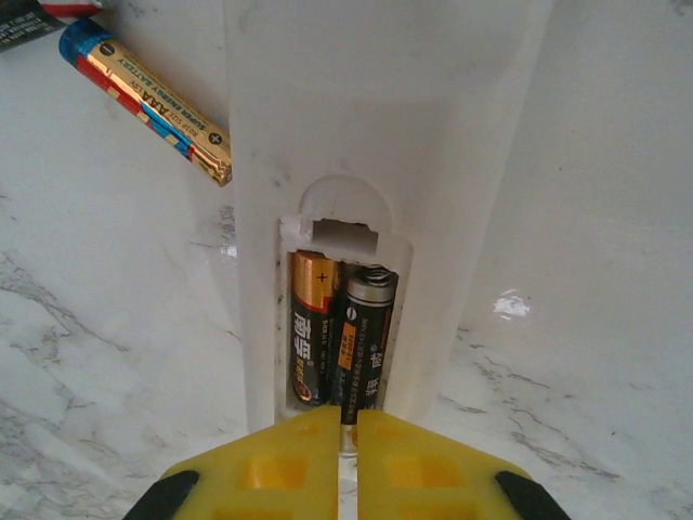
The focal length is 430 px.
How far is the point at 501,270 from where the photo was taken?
0.09 metres

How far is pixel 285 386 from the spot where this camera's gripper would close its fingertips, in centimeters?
1.8

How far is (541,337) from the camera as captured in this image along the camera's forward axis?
99 millimetres

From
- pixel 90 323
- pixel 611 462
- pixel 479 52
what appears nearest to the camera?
pixel 479 52

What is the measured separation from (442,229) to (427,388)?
1.67 inches

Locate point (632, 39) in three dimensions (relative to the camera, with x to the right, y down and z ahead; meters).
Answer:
(0.047, -0.037, 0.070)

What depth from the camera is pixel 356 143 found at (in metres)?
0.07

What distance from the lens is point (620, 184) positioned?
0.263 feet

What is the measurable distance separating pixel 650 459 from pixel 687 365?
0.102 ft

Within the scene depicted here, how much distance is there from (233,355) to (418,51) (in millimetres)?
99

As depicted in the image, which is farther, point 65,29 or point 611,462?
point 611,462

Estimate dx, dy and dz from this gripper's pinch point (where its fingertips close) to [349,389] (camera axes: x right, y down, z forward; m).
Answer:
(0.000, -0.009, 0.000)

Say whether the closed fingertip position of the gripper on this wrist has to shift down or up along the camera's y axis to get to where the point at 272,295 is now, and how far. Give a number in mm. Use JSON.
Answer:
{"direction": "up", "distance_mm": 30}

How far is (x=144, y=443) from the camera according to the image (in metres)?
0.16

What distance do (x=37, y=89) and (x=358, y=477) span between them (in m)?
0.11

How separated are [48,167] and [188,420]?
92 millimetres

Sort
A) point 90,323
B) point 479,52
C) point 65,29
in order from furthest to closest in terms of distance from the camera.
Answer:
1. point 90,323
2. point 65,29
3. point 479,52

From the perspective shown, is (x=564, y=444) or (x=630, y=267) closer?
(x=630, y=267)

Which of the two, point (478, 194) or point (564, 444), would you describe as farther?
point (564, 444)

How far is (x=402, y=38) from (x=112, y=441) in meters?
0.18

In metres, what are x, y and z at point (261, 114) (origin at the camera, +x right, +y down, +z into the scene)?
(-0.014, -0.024, 0.069)

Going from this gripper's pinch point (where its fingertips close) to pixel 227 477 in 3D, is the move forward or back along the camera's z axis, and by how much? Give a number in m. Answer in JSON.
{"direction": "back", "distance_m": 0.031}

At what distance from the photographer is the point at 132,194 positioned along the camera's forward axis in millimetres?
109

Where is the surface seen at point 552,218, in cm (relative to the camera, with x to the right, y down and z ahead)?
(4.2, -0.9, 8.6)

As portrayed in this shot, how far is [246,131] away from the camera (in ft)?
0.23

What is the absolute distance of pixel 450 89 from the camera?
0.06 m

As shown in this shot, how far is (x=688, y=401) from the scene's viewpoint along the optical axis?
9.8cm
